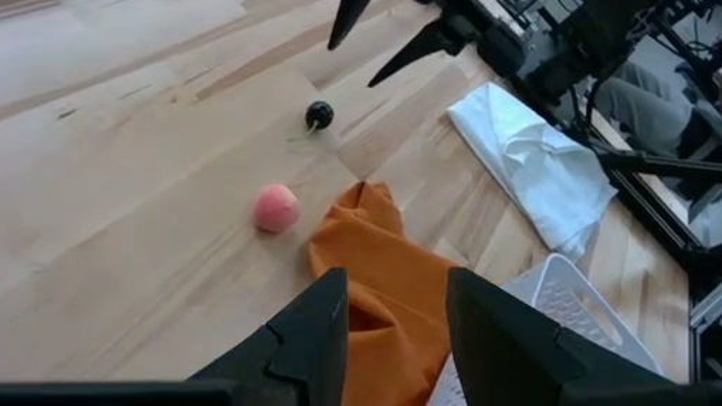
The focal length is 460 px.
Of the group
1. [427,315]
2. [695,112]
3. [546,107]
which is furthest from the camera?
[695,112]

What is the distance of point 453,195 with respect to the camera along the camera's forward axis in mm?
476

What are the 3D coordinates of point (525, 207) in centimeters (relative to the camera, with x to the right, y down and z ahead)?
(18.8, 0.6, 52.4)

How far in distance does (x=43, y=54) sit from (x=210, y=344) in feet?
0.734

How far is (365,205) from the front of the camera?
37.6 centimetres

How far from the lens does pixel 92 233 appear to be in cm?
27.2

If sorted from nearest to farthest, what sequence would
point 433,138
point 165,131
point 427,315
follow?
point 165,131 → point 427,315 → point 433,138

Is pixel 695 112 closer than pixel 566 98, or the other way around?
pixel 566 98

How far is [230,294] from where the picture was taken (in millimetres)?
299

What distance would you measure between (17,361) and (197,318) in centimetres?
9.0

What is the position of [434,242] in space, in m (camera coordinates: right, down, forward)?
(0.068, 0.036, 0.427)

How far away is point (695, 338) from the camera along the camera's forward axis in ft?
2.003

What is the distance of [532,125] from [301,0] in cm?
30.3

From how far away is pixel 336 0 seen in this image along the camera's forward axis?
0.536 meters

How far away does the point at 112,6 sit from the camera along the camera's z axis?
14.09 inches

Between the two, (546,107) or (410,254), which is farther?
(546,107)

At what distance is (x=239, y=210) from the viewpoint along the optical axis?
1.089 feet

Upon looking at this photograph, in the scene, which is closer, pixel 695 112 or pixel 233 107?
pixel 233 107

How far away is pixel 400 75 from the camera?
1.734 ft

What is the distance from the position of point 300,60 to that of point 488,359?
41.2 centimetres

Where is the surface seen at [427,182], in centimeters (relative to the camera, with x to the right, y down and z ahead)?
(6.7, -2.0, 46.4)

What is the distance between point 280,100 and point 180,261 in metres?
0.178

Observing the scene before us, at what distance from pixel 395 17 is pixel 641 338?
0.497 metres
